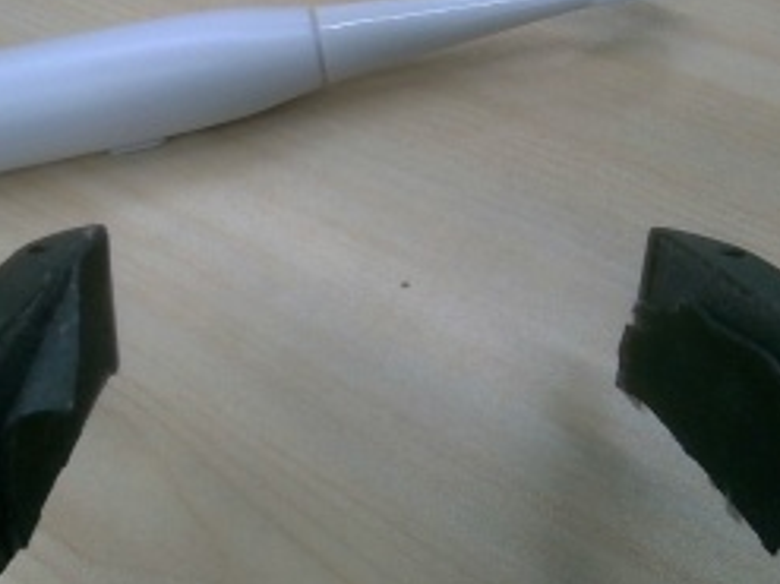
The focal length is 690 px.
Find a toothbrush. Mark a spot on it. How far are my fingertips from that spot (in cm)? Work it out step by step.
Where the fingertips would meet: pixel (362, 254), depth ≈ 11.2 cm
Toothbrush: pixel (36, 102), depth ≈ 14.1 cm
Forward = object depth - fingertip depth = 14.1 - 11.2 = 2.9 cm
Right of the fingertips ≈ -6.5 cm
Down from the fingertips ≈ -2.9 cm
Straight-line distance = sqrt(forward^2 + right^2 + down^2) = sqrt(2.9^2 + (-6.5)^2 + (-2.9)^2) = 7.7 cm
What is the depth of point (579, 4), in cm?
14.4
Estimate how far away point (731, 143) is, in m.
0.135
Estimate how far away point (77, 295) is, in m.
0.083
